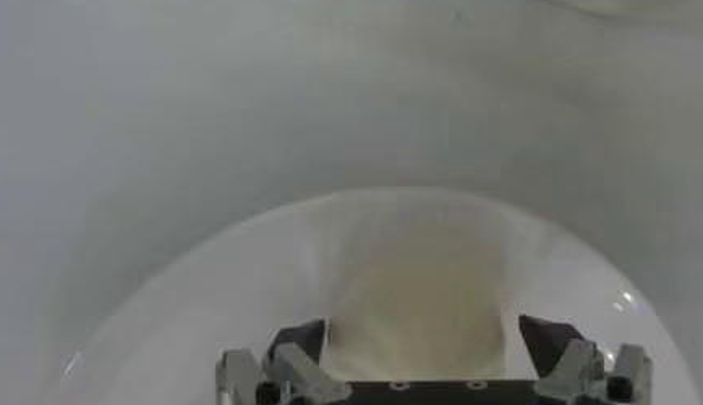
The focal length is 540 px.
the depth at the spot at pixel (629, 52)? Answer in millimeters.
About 260 mm.
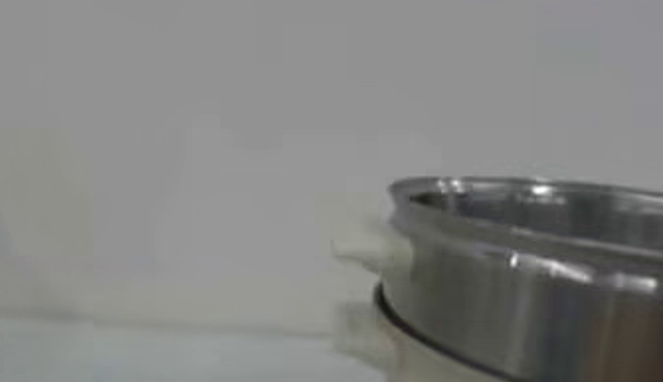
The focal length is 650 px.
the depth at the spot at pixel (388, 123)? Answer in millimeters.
About 729 mm.
